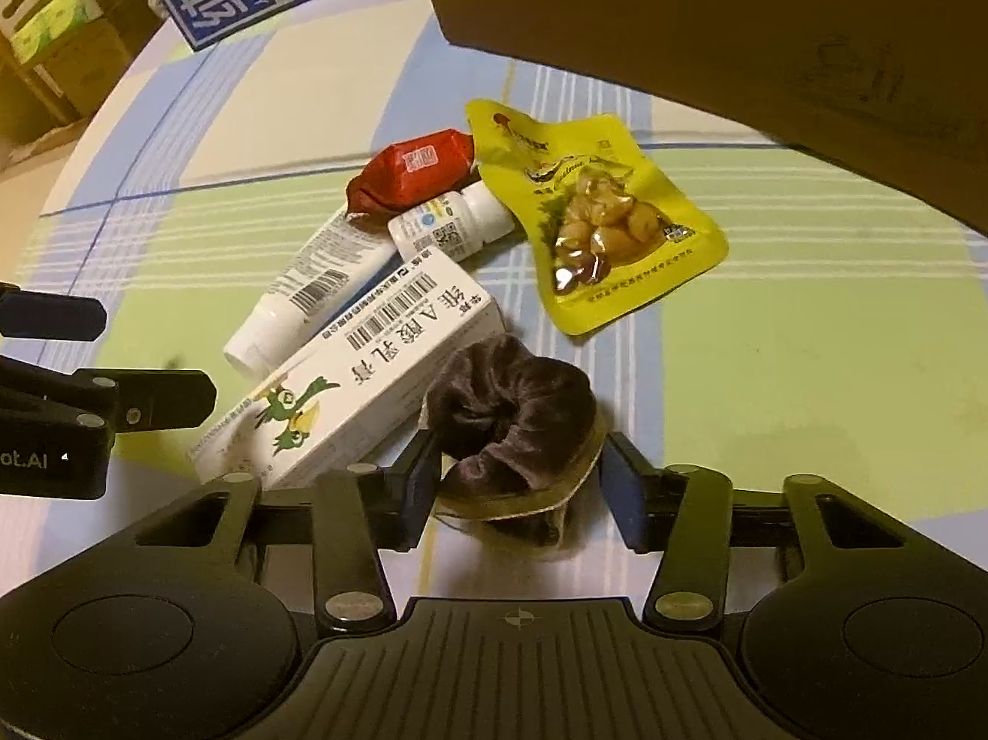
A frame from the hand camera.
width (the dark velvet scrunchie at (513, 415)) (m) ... 0.04
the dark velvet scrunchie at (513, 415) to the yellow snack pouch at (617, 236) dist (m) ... 0.09
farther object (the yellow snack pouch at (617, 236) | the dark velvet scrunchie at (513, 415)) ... yellow snack pouch
